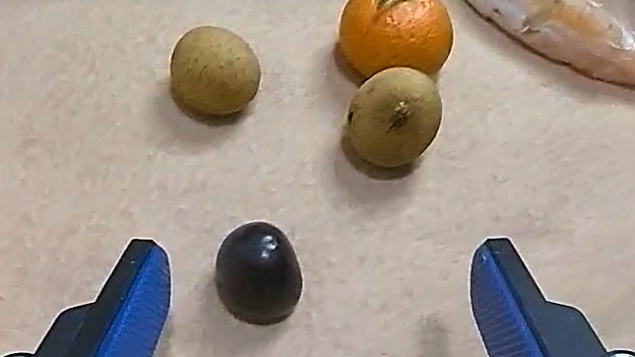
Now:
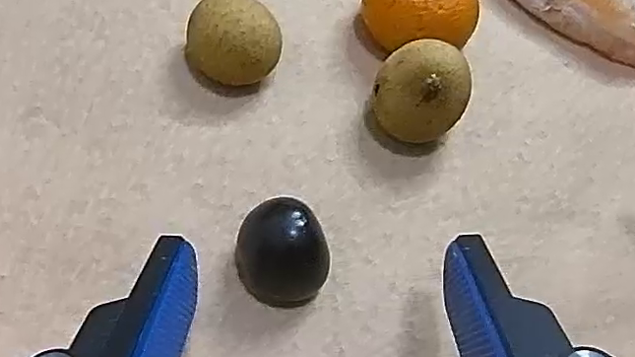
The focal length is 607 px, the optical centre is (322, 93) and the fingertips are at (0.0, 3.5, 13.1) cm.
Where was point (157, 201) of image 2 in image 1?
[143, 227]
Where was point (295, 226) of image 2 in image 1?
[266, 249]
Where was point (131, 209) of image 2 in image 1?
[119, 234]
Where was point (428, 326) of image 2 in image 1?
[399, 342]
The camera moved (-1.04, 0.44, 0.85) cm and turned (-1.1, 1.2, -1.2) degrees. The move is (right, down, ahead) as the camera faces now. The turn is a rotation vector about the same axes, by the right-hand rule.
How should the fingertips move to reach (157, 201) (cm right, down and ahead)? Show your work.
In image 1: (143, 227)
Lens distortion: too large to triangulate
Estimated depth ≈ 14.2 cm
Right of the camera ≈ -4.0 cm
Down from the camera ≈ 2.6 cm
From the fingertips = (right, down, depth) - fingertips = (-4.0, 2.6, 14.2) - (0.0, 3.5, 13.1) = (-4.0, -0.9, 1.1) cm
Between the fingers? maybe
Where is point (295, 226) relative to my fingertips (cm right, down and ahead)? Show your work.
In image 1: (266, 249)
Lens distortion: small
Without the rotation = (266, 249) rotated by (1.1, -1.2, 1.2) degrees = (250, 236)
Disparity in x = 250 - 295 = -45 px
Pixels from centre = 250 - 322 = -72 px
Depth = (focal length × move right - pixels from centre × move ahead) / disparity = (607 × (-1.04) - (-72) × 0.85) / (-45) = (-631.28 - (-61.2)) / (-45) = -570.08 / (-45) = 12.7 cm
Right of the camera = (x - centre x) × depth / focal length = (295 - 322) × 12.7 / 607 = -0.6 cm
Down from the camera = (y - centre y) × depth / focal length = (226 - 93) × 12.7 / 607 = 2.8 cm
From the fingertips = (right, down, depth) - fingertips = (-0.6, 2.8, 12.7) - (0.0, 3.5, 13.1) = (-0.6, -0.7, -0.4) cm
Between the fingers? yes
